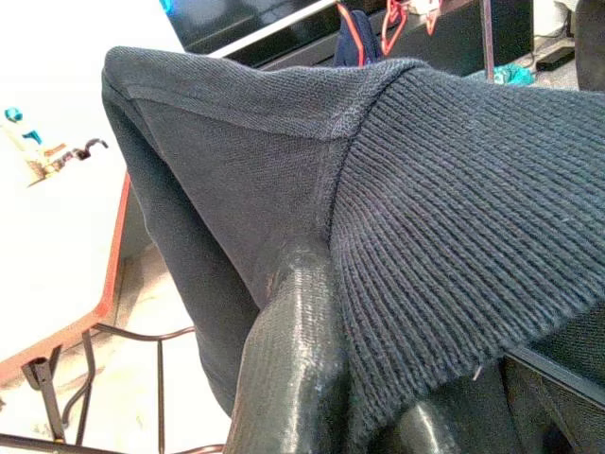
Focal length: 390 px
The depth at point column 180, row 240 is 14.1 centimeters.
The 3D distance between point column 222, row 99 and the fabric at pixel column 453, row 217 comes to 6.7 centimeters.
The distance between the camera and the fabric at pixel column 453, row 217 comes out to 5.7 centimeters.
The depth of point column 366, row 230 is 6.7 centimeters.
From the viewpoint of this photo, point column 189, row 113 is 10.6 centimeters away.
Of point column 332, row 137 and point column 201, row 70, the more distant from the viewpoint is point column 201, row 70.
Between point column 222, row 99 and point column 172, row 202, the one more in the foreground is point column 222, row 99.
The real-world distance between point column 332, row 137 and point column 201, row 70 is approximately 4.5 centimeters.
